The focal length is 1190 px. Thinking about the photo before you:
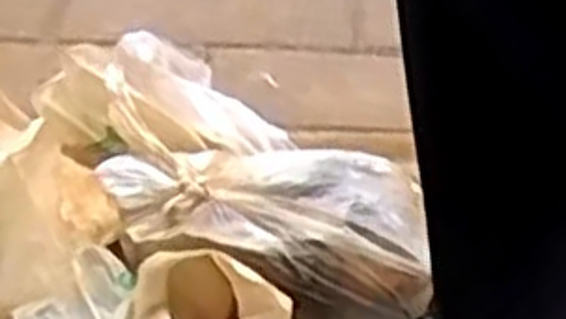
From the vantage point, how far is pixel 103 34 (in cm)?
110.4

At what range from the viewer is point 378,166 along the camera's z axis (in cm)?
69.8

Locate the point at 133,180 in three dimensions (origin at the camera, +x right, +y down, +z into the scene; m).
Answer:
(-0.079, 0.011, 0.645)

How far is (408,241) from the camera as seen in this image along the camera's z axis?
0.657 meters

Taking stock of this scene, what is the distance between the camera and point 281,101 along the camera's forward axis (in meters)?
1.004

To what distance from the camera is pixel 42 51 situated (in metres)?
1.074

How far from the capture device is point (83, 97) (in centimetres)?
72.9

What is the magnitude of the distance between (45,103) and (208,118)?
0.326 ft

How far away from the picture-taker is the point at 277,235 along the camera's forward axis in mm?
634

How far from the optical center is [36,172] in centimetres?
59.8

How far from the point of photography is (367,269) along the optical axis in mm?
652

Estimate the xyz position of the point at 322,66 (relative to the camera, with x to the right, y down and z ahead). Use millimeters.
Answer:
(35, -83, 1052)

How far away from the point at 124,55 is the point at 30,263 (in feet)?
0.622

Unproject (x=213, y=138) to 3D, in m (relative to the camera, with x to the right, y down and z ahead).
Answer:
(-0.042, -0.013, 0.745)

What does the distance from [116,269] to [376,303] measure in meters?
0.147

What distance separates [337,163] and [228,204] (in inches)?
3.02

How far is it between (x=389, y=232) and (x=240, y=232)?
3.35 inches

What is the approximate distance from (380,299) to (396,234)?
3.8 centimetres
